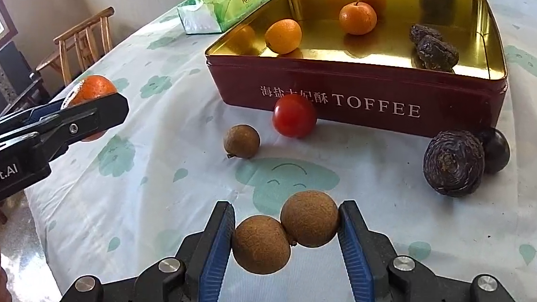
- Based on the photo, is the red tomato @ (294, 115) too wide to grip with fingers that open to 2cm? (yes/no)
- Yes.
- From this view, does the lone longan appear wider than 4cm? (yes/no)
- No.
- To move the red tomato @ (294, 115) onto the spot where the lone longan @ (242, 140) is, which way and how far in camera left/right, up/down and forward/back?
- 3.6cm to the left, then 1.7cm down, then 0.1cm forward.
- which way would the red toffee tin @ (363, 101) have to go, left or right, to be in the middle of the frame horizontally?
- Left.
